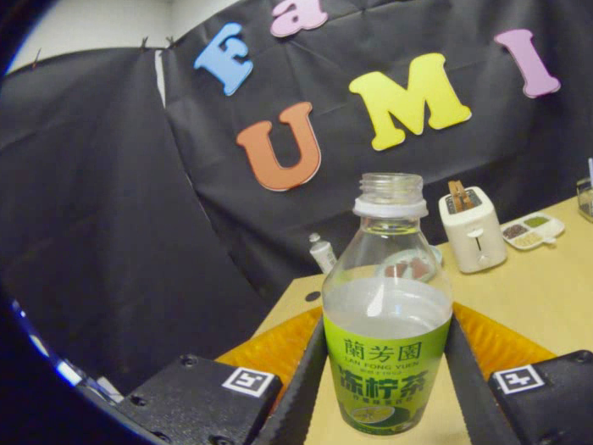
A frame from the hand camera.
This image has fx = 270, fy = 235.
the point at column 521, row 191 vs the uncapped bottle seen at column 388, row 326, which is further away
The point at column 521, row 191
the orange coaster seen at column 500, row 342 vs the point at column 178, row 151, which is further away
The point at column 178, row 151
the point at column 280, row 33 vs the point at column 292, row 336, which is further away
The point at column 280, row 33
